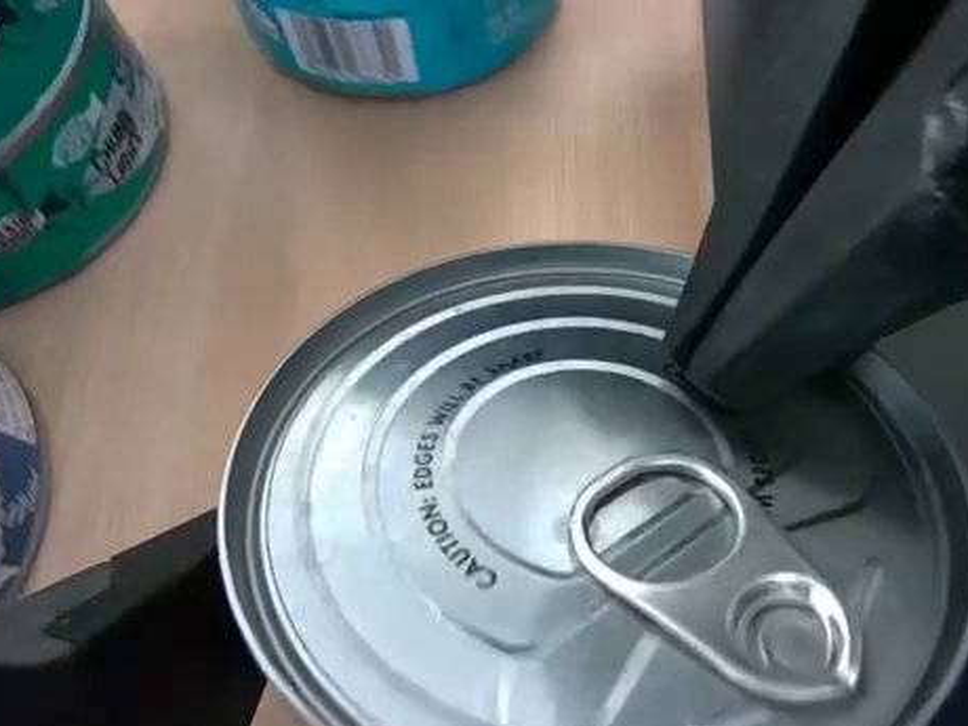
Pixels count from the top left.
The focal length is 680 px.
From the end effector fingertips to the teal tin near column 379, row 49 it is 4 in.
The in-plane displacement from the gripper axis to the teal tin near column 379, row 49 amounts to 2 in to the left and 3 in up.
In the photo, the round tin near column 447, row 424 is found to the left of the gripper.
